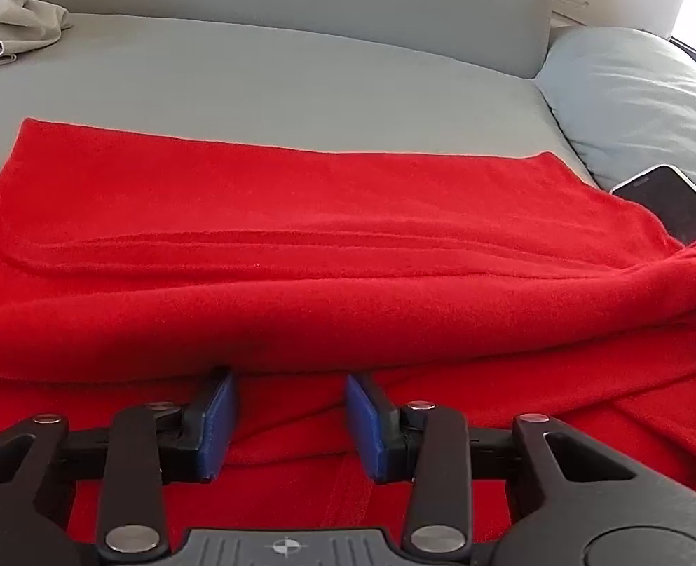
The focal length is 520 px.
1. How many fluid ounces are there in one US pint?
There are 16 US fluid ounces in one US pint.
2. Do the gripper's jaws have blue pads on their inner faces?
Yes, both do.
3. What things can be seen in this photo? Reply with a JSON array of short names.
["red fabric", "sofa", "cushion", "dark-screened device", "beige cloth", "robot gripper"]
4. what depth is the phone @ 675,207 at
14.8 in or so.
5. Which sits closer to the camera, the red garment @ 282,259 or the grey sofa seat @ 248,83, in this frame?
That would be the red garment.
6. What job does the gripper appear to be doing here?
Folding or handling cloth
